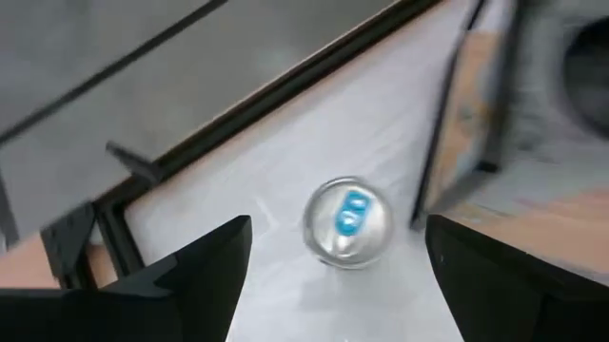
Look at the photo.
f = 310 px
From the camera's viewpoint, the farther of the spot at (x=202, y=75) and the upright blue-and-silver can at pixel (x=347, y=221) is the spot at (x=202, y=75).
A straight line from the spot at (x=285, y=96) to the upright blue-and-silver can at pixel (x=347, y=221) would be 215mm long.
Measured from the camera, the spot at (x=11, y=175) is 1433mm away.
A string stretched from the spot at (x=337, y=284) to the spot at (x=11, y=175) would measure 1822mm.
